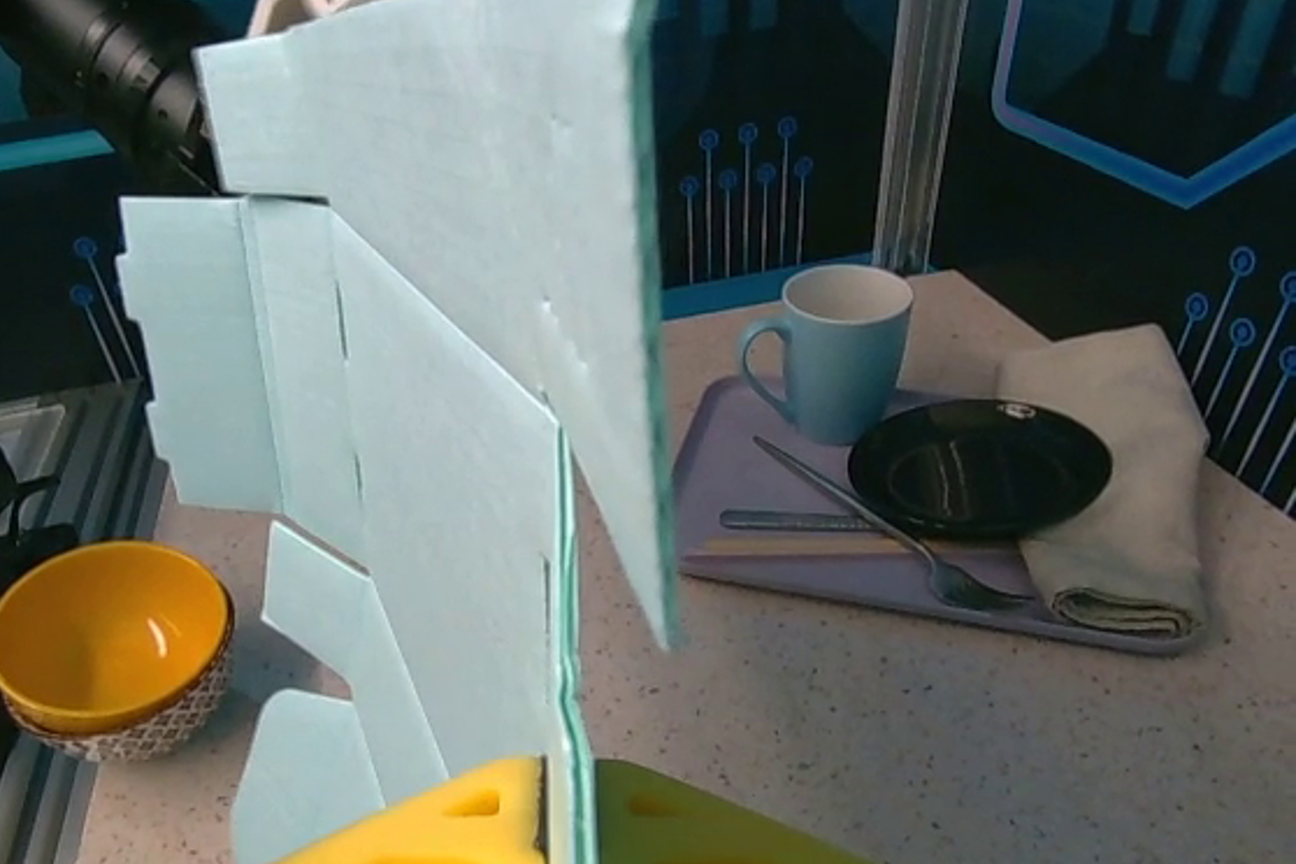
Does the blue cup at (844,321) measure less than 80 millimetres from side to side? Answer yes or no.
No
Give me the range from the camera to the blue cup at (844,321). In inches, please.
Its depth is about 22.3 inches.
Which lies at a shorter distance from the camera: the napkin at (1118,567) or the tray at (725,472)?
Should be the napkin.
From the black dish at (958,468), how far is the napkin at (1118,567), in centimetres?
About 12.0 centimetres apart.
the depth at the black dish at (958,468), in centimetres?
The depth is 57.7 centimetres.
